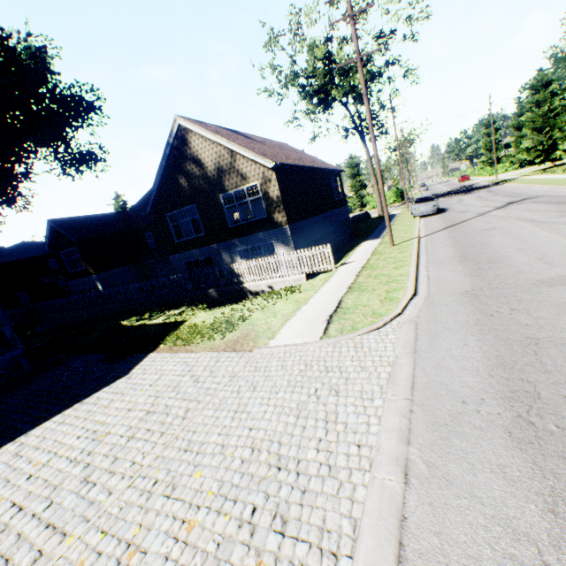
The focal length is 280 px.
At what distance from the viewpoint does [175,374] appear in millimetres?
7117

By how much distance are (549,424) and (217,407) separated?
15.6 ft

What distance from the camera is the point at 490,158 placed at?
59.3 m

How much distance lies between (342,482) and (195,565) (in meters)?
1.65

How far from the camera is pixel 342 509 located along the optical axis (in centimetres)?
291

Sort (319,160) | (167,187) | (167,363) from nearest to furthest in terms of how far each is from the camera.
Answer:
1. (167,363)
2. (167,187)
3. (319,160)

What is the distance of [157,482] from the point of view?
3.91 m

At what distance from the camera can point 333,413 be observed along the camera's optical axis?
14.0ft

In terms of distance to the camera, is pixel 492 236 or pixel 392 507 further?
pixel 492 236

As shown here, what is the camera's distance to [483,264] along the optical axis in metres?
8.91

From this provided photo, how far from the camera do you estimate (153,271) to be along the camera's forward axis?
29938 mm

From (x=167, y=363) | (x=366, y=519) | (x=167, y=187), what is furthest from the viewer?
(x=167, y=187)

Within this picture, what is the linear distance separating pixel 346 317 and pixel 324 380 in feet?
8.70

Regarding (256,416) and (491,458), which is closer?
(491,458)

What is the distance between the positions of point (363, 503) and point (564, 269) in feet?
25.9

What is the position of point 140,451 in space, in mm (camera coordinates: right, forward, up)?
(-2352, 4660, -2774)

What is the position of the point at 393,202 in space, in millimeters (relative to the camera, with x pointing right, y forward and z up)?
(19903, 51156, 14468)

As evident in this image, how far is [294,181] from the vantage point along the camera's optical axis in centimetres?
1816

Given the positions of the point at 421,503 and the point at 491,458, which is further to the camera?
the point at 491,458

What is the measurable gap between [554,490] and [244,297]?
1443 centimetres

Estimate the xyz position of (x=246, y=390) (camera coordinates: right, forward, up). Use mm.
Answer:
(-716, 5520, -2096)

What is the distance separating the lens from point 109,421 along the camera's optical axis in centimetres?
581

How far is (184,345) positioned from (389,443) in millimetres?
7043
